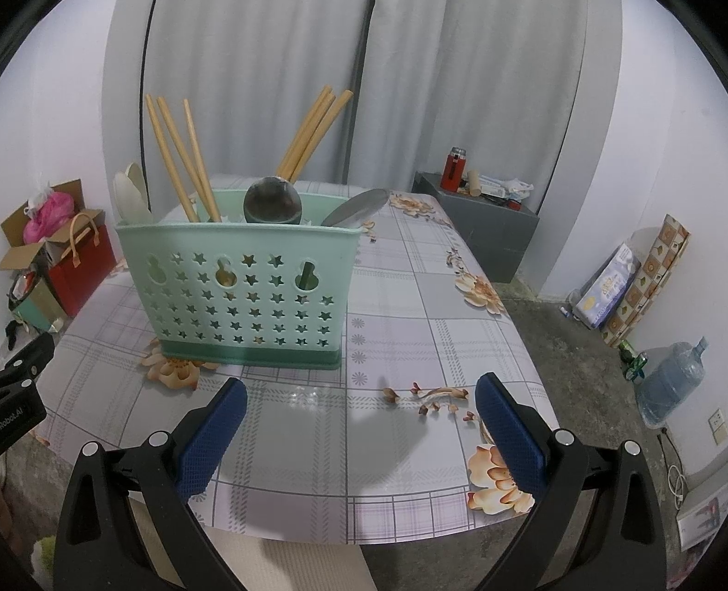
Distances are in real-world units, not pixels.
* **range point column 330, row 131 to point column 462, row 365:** 109.9 centimeters
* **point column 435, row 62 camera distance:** 82.7 centimeters
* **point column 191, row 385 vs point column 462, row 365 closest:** point column 191, row 385
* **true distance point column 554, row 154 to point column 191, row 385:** 168.7 centimeters
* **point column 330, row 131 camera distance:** 103.7 centimeters
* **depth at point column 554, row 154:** 110.9 centimeters
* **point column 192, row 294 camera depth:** 19.0 centimeters
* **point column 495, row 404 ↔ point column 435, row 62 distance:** 125.0 centimeters
